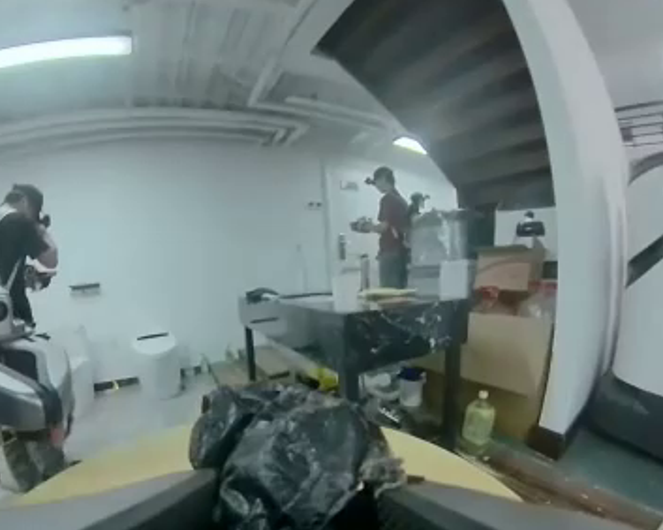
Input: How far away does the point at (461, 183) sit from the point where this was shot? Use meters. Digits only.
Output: 2.72
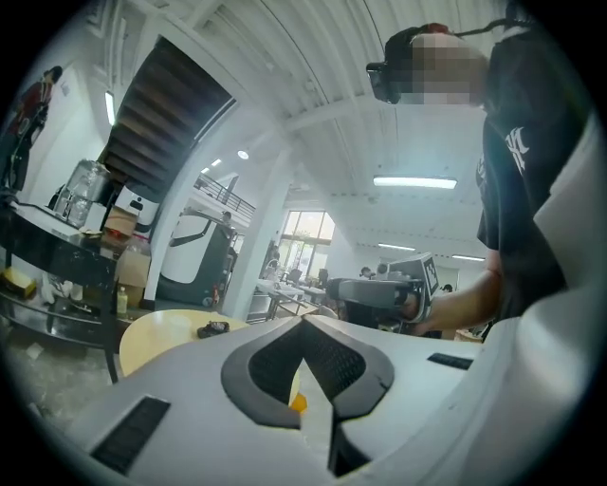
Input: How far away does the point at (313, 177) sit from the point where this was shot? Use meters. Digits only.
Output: 2.37
